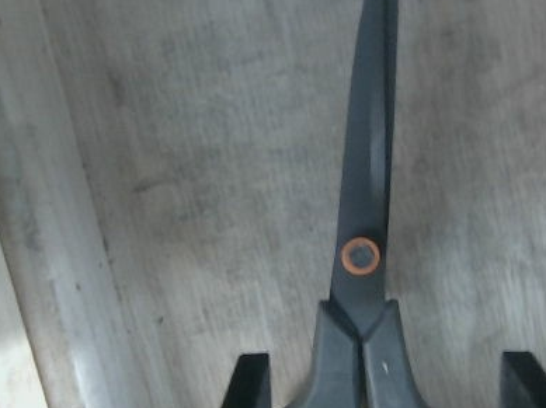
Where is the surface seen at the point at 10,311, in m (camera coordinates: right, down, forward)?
(-0.064, 0.027, 0.167)

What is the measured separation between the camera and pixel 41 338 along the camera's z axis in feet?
0.566

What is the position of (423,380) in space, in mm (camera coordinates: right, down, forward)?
(47, 55, 200)

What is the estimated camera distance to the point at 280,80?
0.193m

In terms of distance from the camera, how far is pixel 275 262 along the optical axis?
201mm

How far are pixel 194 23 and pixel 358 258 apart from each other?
0.273 ft

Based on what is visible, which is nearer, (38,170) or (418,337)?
(38,170)

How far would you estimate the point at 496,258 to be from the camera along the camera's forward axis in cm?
19.2

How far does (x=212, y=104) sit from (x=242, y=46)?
1.9 cm

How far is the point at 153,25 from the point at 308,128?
53 millimetres

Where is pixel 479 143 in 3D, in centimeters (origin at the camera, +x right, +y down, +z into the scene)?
(6.0, -1.8, 18.9)

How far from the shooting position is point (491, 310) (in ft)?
0.639

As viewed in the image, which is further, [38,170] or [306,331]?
[306,331]

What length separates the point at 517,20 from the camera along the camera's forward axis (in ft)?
0.601

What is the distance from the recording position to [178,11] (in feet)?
0.639

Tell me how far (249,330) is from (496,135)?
9.5 cm

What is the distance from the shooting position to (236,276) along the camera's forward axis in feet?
0.666

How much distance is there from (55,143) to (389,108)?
0.093 meters

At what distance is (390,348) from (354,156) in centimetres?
5.8

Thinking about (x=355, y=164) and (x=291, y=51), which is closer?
(x=355, y=164)

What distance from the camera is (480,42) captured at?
0.185m
